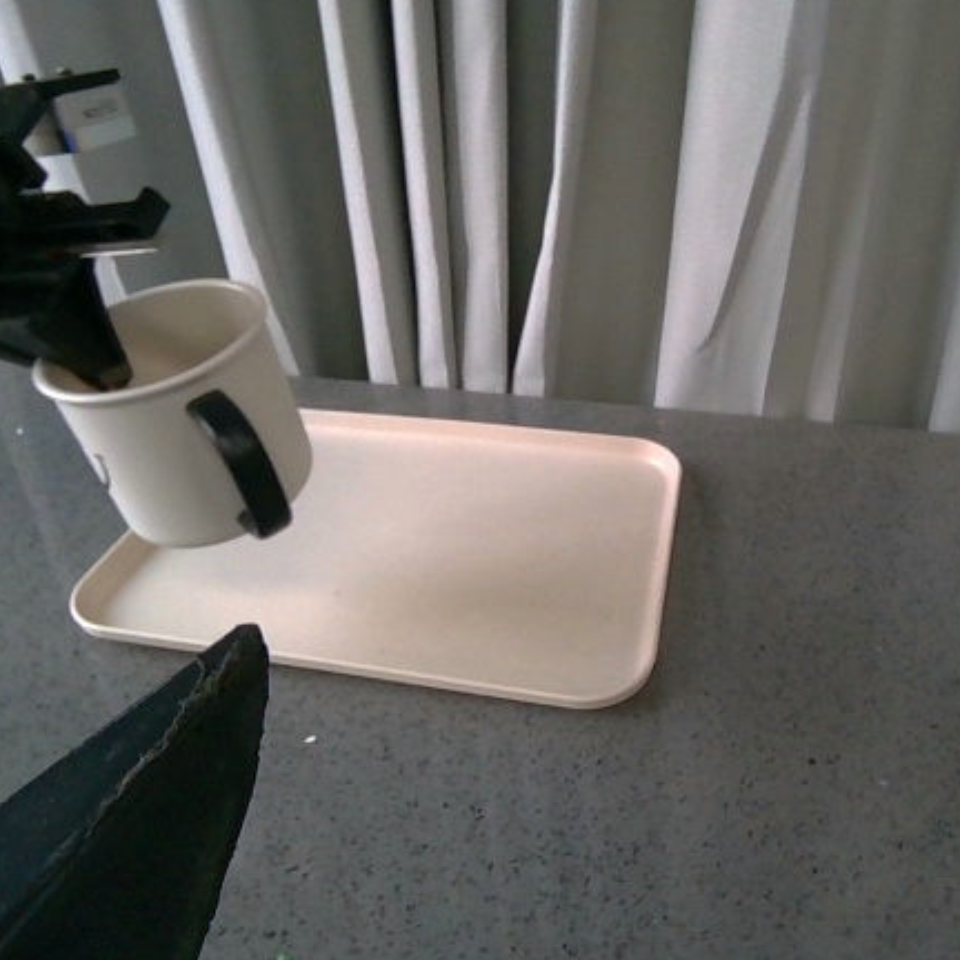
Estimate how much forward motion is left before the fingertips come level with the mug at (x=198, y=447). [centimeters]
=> About 22.1 centimeters.
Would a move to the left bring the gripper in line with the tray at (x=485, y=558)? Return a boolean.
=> True
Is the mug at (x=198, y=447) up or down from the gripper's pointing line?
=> Down.
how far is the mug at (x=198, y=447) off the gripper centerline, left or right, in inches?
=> Left by 5.9 inches.
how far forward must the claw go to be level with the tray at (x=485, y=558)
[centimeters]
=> About 32.7 centimeters.
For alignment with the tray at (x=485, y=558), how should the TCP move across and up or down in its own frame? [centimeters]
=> Left by 5.3 centimeters, then down by 23.0 centimeters.
